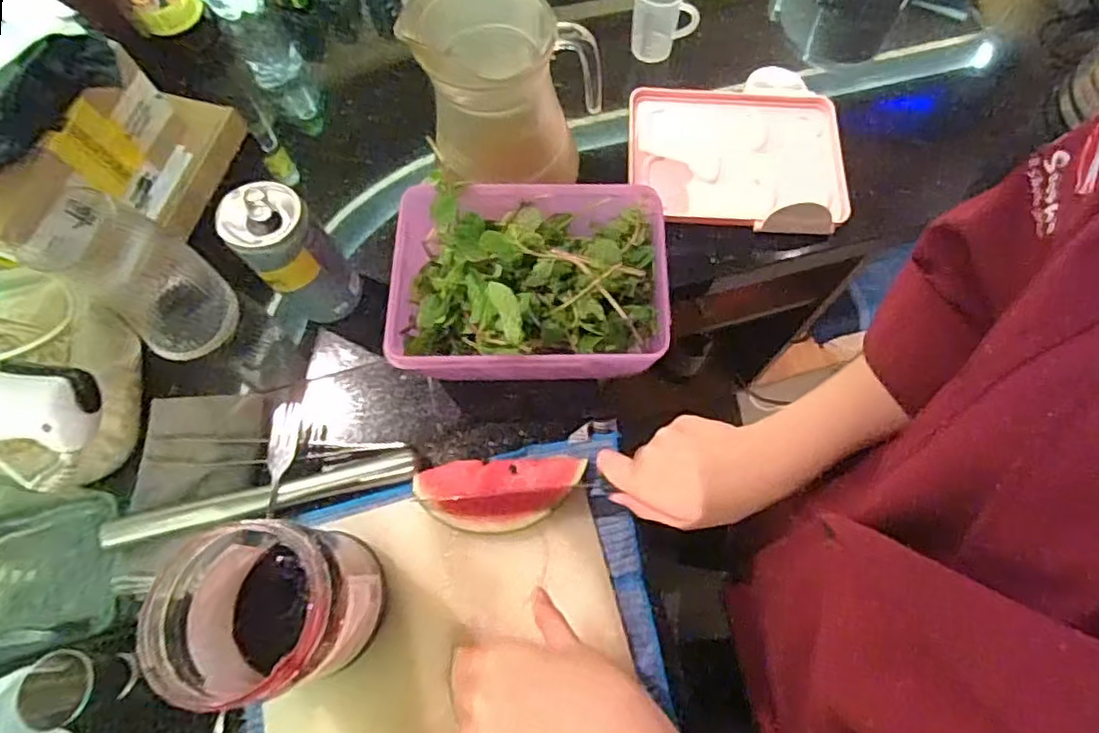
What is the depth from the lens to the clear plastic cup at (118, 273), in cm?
51.8
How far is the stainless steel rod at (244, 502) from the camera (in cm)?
48.5
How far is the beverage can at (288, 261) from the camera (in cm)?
49.9
